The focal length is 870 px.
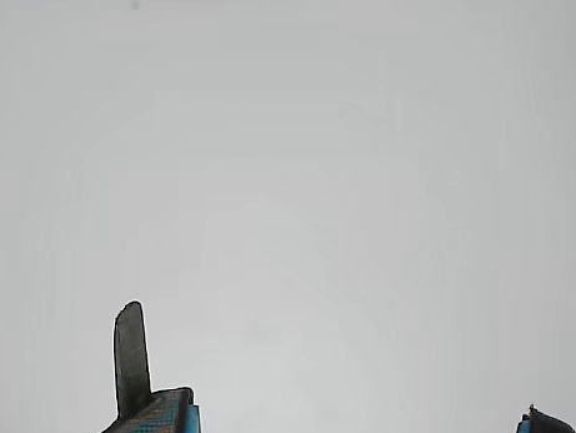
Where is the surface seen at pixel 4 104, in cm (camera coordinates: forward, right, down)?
(33.6, -11.7, -4.7)

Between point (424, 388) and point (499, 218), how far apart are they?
0.241 feet

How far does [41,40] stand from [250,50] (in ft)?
0.30

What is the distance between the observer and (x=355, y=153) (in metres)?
0.33

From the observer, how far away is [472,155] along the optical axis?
0.33m

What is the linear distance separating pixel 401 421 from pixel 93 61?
190mm

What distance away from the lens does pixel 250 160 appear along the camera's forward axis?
12.82 inches

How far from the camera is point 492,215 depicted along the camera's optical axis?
12.51 inches

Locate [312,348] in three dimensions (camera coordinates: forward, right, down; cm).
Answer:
(29.2, 0.9, 4.5)

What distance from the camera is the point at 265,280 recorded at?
30.3 cm

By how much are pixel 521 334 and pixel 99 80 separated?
193 millimetres

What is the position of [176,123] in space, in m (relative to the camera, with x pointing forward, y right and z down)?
(0.333, -0.043, -0.036)

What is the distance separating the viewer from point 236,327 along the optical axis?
0.968 feet

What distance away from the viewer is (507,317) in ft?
0.98

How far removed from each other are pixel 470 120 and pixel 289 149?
0.244 feet

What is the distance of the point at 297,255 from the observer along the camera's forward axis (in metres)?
0.31

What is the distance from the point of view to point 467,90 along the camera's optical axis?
0.34 metres
